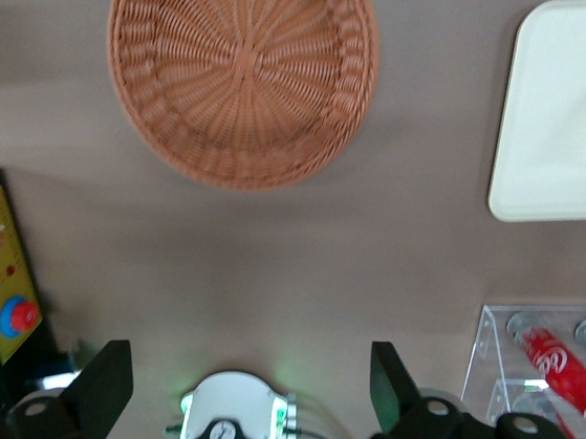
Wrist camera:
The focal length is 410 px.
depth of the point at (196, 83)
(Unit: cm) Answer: 48.6
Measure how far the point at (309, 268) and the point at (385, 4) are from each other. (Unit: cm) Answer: 36.0
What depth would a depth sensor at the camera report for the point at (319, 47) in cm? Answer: 46.4
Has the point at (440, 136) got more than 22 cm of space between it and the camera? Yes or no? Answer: yes
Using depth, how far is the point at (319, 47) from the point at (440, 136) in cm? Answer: 19.2
